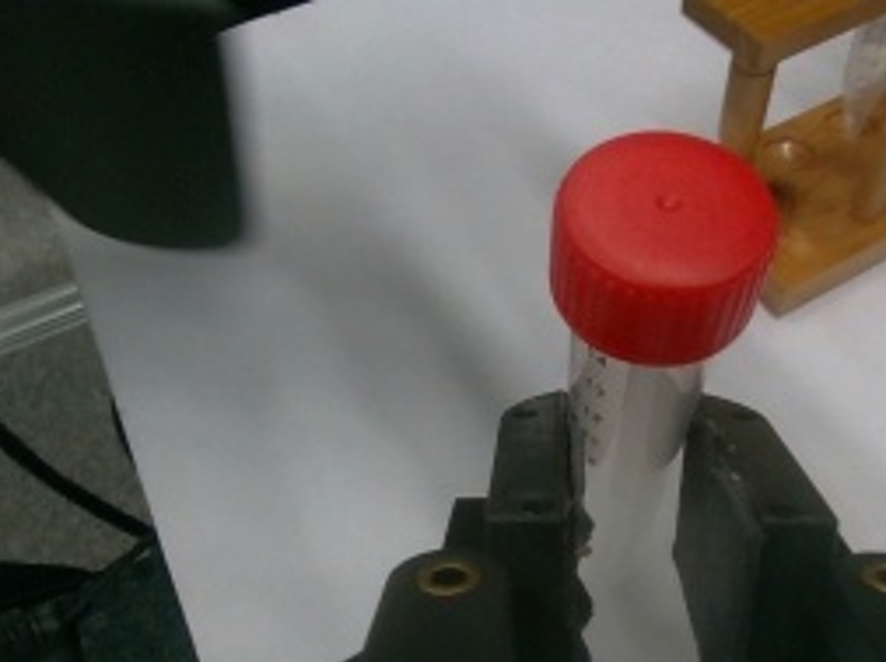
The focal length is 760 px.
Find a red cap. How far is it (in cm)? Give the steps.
Location: (663, 204)
Edges: (663, 134), (663, 362)
Apparent size = 362 - 134 = 228 px
True size: about 1.8 cm
Distance = focal length * true size / apparent size = 760 * 1.8 / 228 = 6.0 cm
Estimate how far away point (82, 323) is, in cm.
113.1
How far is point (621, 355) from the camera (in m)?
0.061
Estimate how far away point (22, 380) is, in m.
1.080
